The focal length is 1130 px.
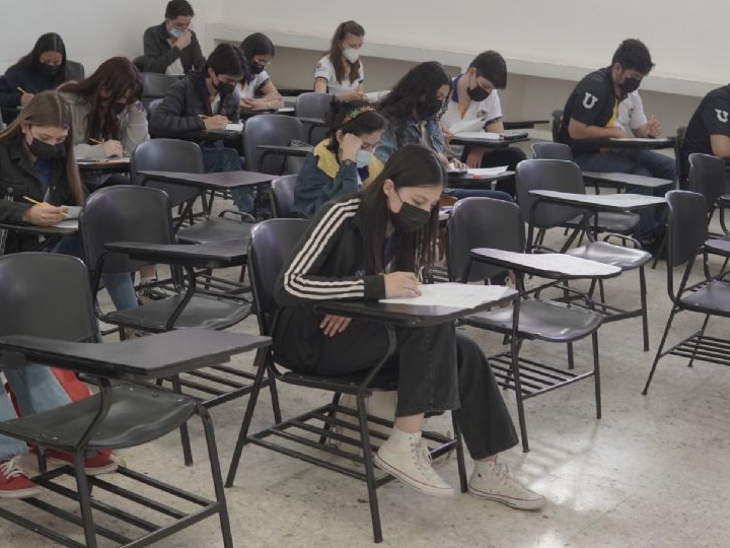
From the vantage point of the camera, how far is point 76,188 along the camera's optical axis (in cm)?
407

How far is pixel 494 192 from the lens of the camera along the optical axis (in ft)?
18.1

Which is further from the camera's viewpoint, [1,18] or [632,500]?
[1,18]

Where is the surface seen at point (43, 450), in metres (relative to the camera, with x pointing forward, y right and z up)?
(3.10, -0.88, -0.48)

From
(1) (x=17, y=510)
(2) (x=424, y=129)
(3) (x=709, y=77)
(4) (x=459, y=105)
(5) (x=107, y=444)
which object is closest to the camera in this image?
(5) (x=107, y=444)

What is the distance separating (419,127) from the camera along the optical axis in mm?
5063

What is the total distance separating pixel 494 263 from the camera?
3631mm

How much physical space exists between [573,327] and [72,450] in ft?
6.40

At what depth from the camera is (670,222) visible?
14.9 ft

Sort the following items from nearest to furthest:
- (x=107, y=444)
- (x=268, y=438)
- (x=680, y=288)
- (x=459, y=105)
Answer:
(x=107, y=444)
(x=268, y=438)
(x=680, y=288)
(x=459, y=105)

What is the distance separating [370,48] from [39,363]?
26.2 ft

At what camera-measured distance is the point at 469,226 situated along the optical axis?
13.2 feet

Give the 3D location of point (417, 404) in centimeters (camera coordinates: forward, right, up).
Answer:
(305, 14, -35)

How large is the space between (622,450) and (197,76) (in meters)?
3.34

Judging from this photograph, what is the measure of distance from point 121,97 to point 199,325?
1.85 meters

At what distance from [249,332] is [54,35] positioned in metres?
2.76

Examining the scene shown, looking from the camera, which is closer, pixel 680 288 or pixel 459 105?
pixel 680 288

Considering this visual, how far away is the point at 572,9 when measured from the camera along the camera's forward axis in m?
9.08

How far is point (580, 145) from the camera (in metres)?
6.71

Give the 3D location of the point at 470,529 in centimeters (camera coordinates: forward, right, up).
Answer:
(313, 29, -70)

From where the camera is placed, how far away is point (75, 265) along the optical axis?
2912 millimetres

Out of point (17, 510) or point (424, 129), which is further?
point (424, 129)

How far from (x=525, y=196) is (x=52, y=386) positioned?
9.54ft
